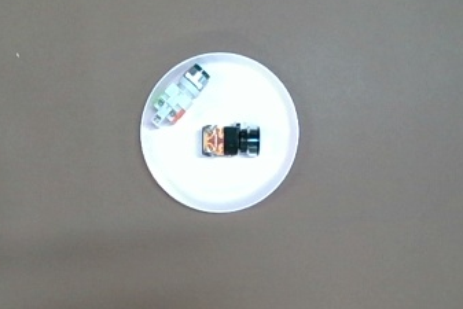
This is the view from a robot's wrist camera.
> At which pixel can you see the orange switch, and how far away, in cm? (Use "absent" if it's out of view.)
x=230, y=142, 61.7 cm
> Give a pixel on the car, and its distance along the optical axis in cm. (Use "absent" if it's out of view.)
absent
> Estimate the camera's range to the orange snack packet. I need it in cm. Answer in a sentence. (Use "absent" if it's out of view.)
absent
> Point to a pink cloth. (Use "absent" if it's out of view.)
absent
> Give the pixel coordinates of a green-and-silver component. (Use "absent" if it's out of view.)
x=179, y=96
